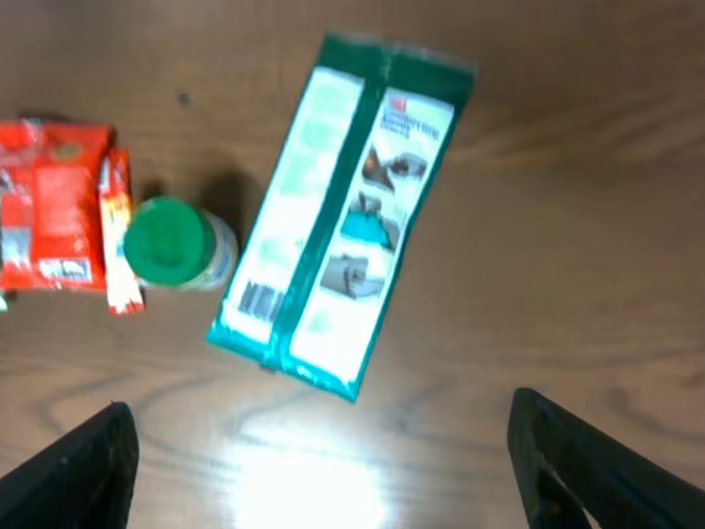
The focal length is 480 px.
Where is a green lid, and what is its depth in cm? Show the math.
Position in the image: (171, 232)
Edges: (150, 281), (188, 204)
Size in the image = √((188 − 150)² + (281 − 204)²) = 86 px
Physical size ≈ 6.3 cm
Distance from the camera = focal length × physical size ÷ size in the image = 480 × 6.3 ÷ 86 = 35.2 cm
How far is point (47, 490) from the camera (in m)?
0.065
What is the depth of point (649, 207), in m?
0.370
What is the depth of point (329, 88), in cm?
42.3
